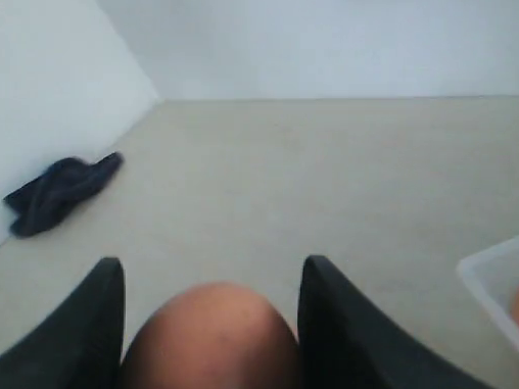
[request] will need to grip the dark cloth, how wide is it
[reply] My estimate is 8.0 centimetres.
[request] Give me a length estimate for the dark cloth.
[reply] I make the dark cloth about 20.2 centimetres.
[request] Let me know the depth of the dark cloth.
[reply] Approximately 76.7 centimetres.
